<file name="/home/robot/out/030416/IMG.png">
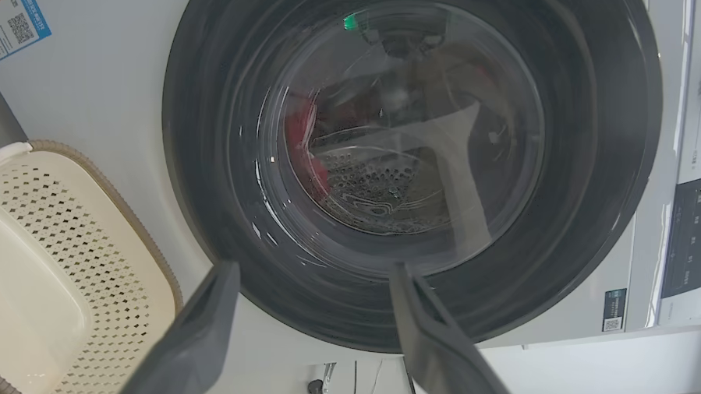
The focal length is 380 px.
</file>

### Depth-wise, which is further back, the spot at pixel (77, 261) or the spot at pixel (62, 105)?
the spot at pixel (77, 261)

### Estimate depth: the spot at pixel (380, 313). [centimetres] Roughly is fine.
around 44 centimetres

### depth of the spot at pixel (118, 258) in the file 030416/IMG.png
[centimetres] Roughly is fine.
around 43 centimetres

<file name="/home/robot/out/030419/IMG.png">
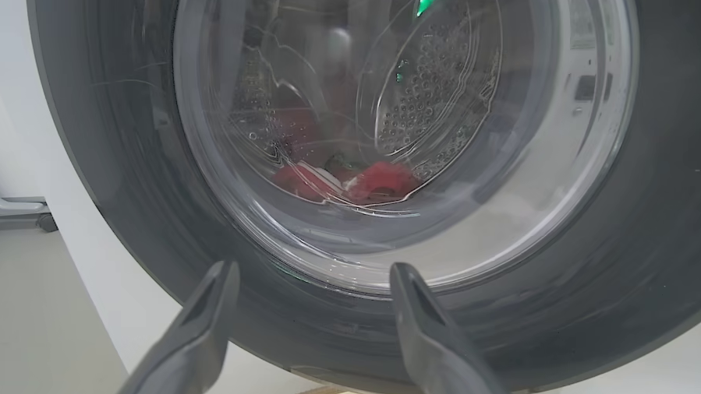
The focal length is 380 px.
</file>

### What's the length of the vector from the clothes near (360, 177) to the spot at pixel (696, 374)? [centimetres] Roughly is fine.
around 63 centimetres

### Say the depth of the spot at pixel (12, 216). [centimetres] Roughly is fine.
around 88 centimetres

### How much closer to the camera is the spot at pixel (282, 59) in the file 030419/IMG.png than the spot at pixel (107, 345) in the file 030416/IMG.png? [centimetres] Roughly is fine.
7 centimetres

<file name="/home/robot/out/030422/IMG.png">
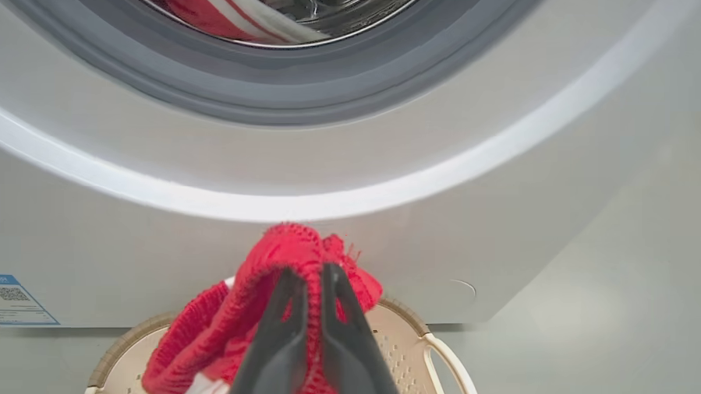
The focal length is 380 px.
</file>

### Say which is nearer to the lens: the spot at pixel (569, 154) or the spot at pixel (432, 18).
the spot at pixel (432, 18)

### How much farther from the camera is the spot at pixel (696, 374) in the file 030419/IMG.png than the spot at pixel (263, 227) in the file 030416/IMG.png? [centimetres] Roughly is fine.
18 centimetres

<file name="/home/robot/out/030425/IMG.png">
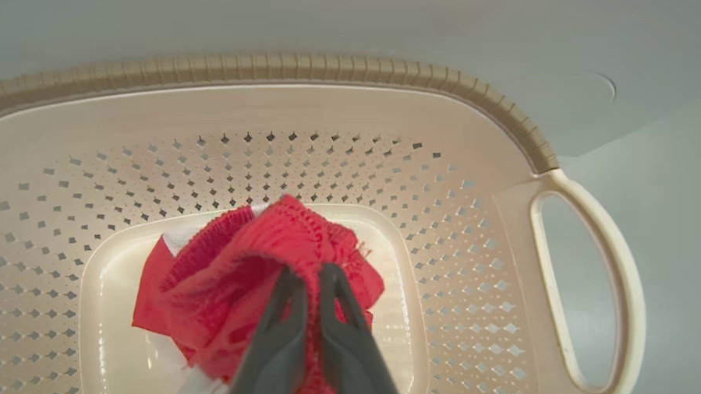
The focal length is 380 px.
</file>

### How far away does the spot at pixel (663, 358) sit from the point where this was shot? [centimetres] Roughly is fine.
around 34 centimetres

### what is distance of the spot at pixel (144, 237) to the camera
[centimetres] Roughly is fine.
around 25 centimetres

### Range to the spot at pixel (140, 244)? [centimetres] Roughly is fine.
around 25 centimetres

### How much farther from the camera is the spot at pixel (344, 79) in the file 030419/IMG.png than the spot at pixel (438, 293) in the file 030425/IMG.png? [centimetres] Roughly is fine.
11 centimetres

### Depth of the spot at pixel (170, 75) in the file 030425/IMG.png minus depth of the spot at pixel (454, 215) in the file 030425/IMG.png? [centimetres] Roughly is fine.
around -5 centimetres

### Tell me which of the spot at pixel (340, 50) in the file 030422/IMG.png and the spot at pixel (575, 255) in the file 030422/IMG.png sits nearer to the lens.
the spot at pixel (340, 50) in the file 030422/IMG.png

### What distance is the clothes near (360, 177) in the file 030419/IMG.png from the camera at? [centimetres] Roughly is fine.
around 39 centimetres

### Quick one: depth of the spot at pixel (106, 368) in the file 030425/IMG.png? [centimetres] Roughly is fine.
around 22 centimetres

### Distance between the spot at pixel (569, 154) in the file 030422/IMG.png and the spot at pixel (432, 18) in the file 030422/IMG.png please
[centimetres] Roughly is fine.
around 13 centimetres

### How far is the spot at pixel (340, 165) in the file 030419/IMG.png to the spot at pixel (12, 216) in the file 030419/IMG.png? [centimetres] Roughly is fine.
around 97 centimetres

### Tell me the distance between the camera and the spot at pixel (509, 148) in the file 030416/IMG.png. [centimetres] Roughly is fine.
around 40 centimetres

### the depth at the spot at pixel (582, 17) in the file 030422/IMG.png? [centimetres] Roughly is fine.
around 21 centimetres

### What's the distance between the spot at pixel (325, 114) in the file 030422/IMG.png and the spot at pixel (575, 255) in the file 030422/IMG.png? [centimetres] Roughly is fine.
around 54 centimetres

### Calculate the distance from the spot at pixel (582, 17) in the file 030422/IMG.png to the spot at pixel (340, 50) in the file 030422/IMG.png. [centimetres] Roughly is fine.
around 13 centimetres

